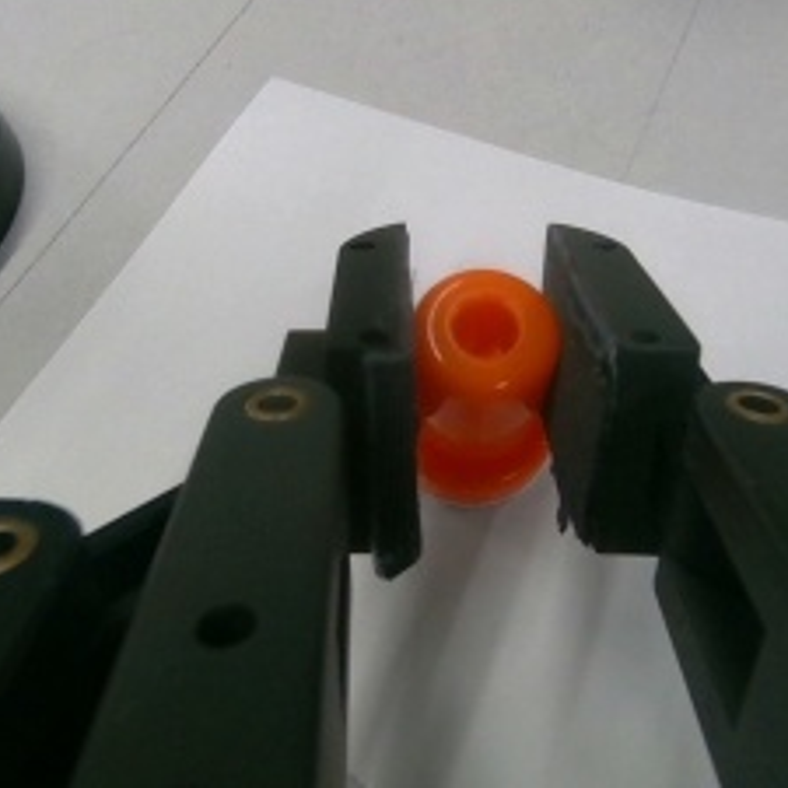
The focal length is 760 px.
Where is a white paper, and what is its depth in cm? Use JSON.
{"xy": [520, 691], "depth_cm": 10.0}
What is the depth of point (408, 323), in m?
0.083
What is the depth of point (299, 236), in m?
0.138
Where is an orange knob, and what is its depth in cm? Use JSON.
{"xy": [481, 323], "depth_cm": 10.0}
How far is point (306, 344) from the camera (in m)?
0.087
